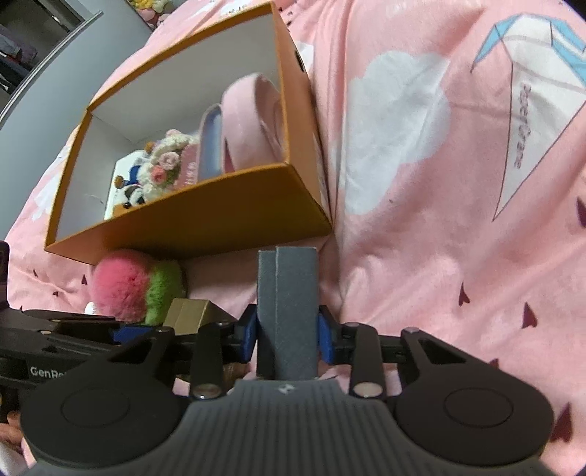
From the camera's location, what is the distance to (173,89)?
0.293 meters

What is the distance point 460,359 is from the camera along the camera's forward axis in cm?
6.5

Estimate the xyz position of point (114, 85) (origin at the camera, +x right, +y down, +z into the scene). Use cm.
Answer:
(-23.0, -21.2, 26.0)

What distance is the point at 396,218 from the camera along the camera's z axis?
171mm

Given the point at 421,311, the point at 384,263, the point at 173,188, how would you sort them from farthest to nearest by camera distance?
1. the point at 173,188
2. the point at 384,263
3. the point at 421,311

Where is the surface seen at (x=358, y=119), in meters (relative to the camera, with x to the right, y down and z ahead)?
(0.054, -0.097, 0.188)

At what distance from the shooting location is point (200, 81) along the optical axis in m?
0.289

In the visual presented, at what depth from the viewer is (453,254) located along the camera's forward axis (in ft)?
0.509

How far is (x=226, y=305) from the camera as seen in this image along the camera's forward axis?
0.238 metres

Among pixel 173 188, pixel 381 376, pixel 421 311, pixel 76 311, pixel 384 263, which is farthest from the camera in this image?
pixel 76 311

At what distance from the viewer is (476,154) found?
12.2 cm

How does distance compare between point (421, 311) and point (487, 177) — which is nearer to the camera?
point (487, 177)

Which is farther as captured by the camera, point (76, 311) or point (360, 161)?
point (76, 311)

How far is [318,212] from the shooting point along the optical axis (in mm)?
191

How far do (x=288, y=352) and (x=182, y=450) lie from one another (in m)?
0.088

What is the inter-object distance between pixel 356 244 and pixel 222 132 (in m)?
0.125

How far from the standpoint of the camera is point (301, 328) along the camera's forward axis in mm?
125

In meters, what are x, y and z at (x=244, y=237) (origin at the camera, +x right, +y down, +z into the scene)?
(-0.036, -0.008, 0.228)

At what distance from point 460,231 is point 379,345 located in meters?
0.110

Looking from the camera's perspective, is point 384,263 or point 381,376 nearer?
point 381,376

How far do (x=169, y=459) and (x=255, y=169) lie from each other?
128 millimetres

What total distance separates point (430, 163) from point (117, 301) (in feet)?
0.872

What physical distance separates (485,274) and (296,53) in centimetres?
27.1
